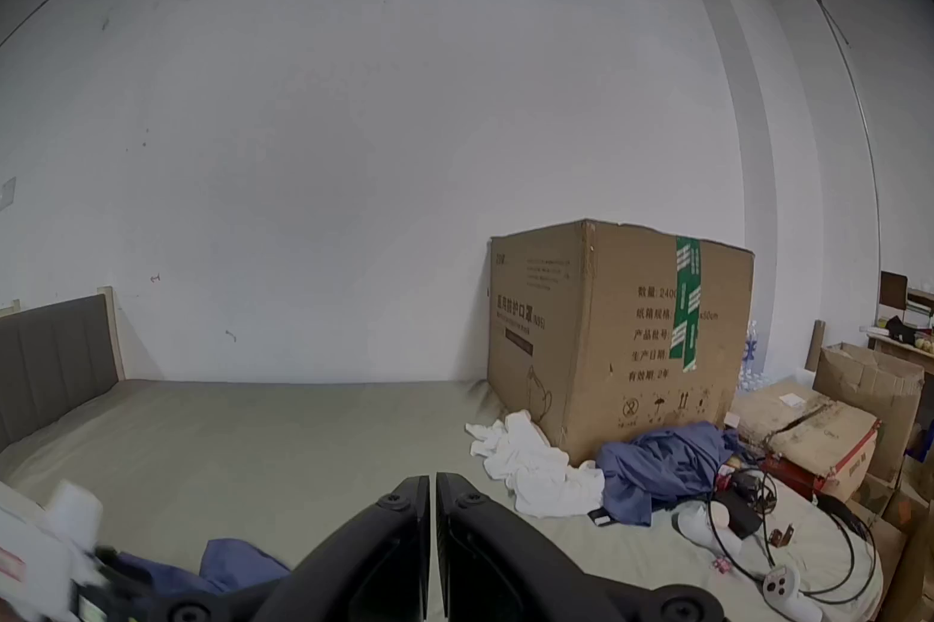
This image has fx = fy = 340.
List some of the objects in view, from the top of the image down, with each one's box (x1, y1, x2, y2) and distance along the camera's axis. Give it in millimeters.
1. large cardboard box: [488, 221, 753, 464], 575 mm
2. white cloth: [465, 410, 605, 517], 653 mm
3. dark blue cloth: [596, 422, 738, 526], 511 mm

